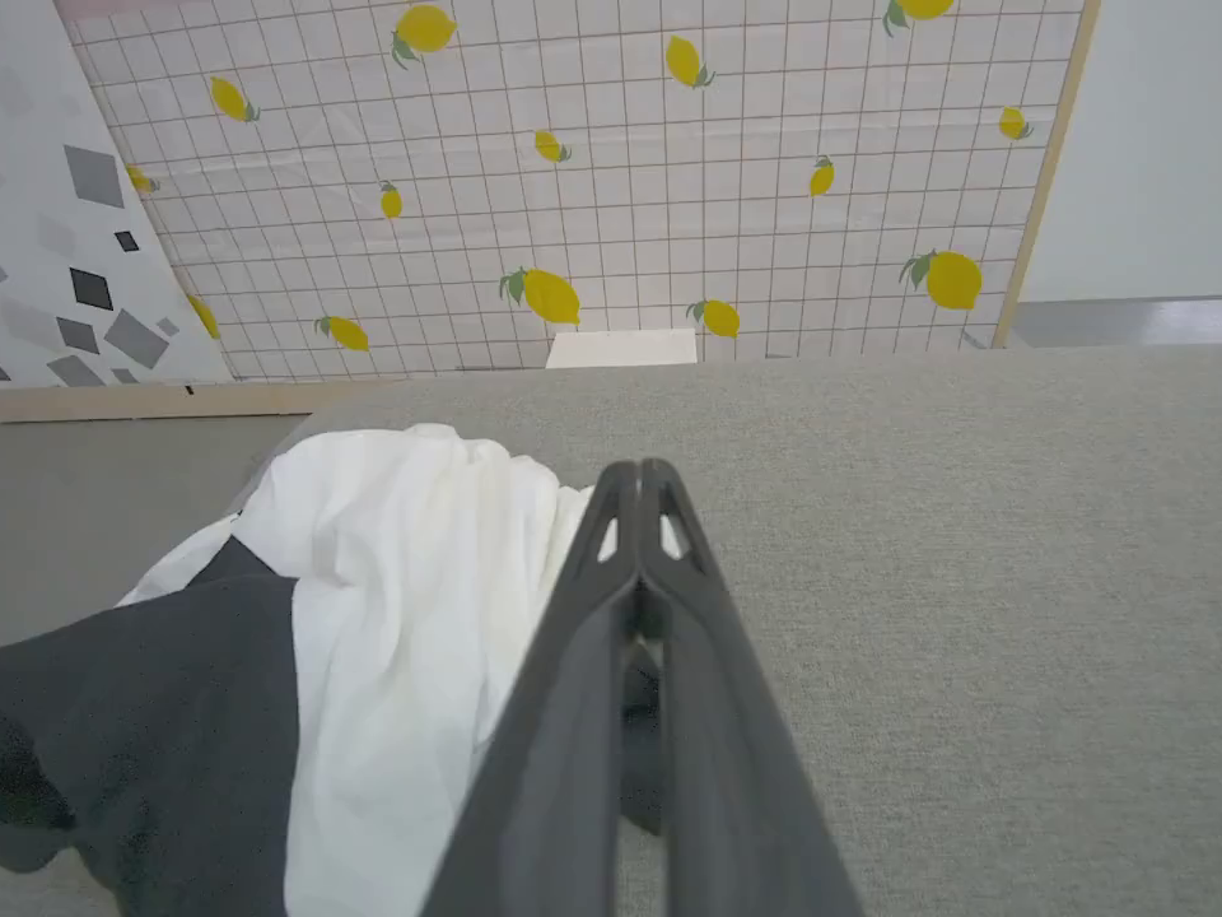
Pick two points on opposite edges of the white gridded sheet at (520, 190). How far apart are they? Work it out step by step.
Real size ~ 121.1 cm
Edge pixels: (158, 190), (1034, 190)
Size in pixels = 1034 - 158 = 876 px
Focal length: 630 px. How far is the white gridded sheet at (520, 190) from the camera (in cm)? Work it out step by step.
Distance = focal length * real size / size in pixels = 630 * 121.1 / 876 = 87.1 cm
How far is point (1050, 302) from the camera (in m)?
1.088
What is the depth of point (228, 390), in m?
1.093
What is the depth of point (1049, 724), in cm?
20.9
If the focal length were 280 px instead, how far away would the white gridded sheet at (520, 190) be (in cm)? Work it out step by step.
Distance = focal length * real size / size in pixels = 280 * 121.1 / 876 = 38.7 cm
